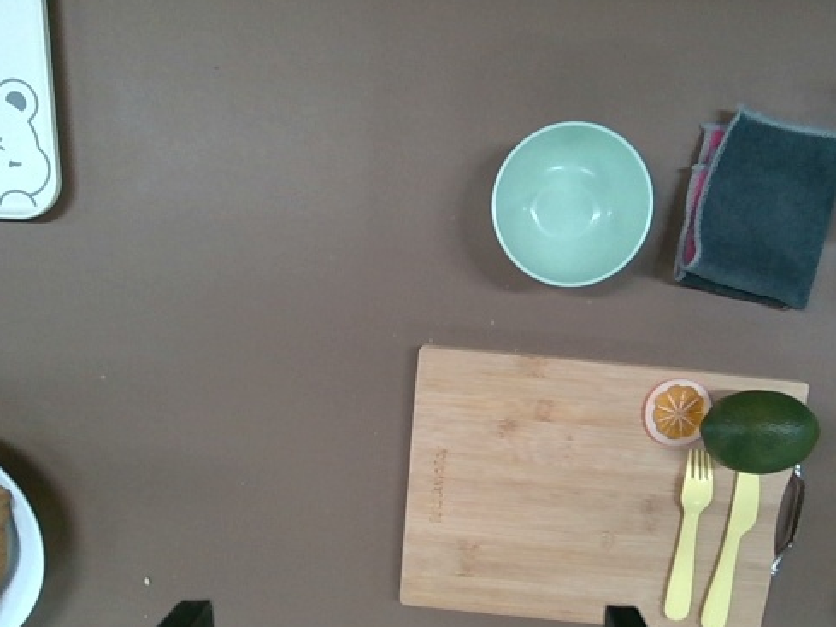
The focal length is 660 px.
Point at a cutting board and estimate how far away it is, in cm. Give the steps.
Location: (544, 513)
Opposite edges: (589, 623), (613, 364)
Size in the image = sqrt((613 - 589)^2 + (623 - 364)^2) = 260 px
Actual size ≈ 23.6 cm
Depth = focal length * actual size / size in the image = 660 * 23.6 / 260 = 59.9 cm
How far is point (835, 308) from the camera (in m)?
0.549
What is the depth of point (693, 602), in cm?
58.7
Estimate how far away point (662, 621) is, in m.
0.592
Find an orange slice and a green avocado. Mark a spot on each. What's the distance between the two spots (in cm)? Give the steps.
Orange slice: at (677, 407), depth ≈ 55.1 cm
Green avocado: at (756, 429), depth ≈ 49.8 cm
Gap in the image plane ≈ 4.5 cm
Depth gap = 55.1 - 49.8 = 5.3 cm
Total distance = sqrt(gap in the image plane^2 + depth gap^2) = sqrt(4.5^2 + 5.3^2) = 7.0 cm
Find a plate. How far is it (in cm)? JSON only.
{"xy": [4, 615], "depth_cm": 59.8}
